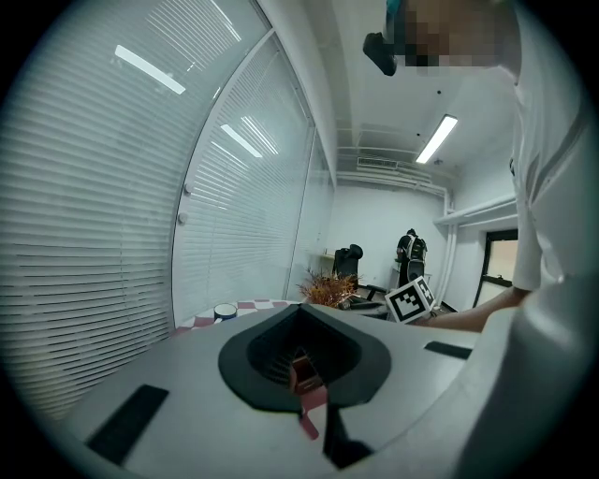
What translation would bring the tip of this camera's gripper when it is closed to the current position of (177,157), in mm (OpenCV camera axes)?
(-385, -305, 215)

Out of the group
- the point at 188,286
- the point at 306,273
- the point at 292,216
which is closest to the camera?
the point at 188,286

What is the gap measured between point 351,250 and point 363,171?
2.461 metres

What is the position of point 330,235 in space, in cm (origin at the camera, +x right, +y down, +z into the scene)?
(83.1, -6.8, 356.0)

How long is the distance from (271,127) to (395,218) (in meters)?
3.535

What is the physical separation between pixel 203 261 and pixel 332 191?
3.142 meters

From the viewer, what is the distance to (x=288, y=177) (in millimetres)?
1056

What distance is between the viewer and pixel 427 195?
2.861m

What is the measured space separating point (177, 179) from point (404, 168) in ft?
12.850

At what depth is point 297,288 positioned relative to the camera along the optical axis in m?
1.728

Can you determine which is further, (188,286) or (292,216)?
(292,216)

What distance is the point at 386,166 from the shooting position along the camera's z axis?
2.560 metres

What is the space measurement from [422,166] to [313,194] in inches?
120.48

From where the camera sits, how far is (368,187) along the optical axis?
335.3 centimetres

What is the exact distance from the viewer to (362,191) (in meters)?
3.393

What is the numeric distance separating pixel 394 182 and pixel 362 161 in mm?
967

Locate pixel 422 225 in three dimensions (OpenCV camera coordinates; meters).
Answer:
(3.136, -0.304, 2.896)

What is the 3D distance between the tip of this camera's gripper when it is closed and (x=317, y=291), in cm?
46.0

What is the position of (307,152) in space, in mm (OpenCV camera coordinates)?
(92, -865, 1310)

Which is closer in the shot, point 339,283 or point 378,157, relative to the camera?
point 339,283

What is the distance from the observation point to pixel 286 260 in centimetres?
130.0

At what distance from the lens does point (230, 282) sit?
67.0cm

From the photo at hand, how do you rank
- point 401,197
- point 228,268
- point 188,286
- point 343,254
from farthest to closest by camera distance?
point 401,197 > point 343,254 > point 228,268 > point 188,286

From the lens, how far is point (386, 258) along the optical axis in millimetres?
3163

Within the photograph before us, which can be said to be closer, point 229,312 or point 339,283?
point 229,312

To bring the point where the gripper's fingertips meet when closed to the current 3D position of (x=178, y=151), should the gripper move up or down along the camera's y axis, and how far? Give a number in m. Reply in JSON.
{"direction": "up", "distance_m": 0.326}

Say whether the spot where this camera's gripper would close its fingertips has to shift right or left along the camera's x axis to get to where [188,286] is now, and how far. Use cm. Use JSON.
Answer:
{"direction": "left", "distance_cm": 42.7}
